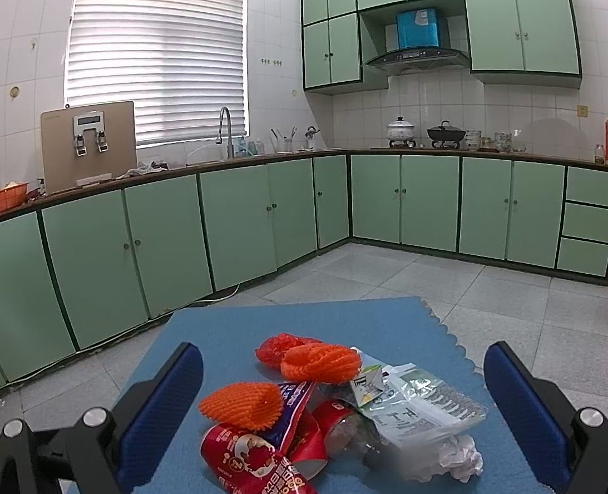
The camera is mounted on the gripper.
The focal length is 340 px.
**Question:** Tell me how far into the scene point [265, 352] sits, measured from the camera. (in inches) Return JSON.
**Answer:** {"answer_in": 20.7}

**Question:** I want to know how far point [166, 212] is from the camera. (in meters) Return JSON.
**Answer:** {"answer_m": 1.663}

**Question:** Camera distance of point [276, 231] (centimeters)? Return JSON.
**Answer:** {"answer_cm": 226.1}

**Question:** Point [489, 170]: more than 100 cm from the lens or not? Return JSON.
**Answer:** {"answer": true}

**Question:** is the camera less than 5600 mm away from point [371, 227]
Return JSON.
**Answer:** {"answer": true}

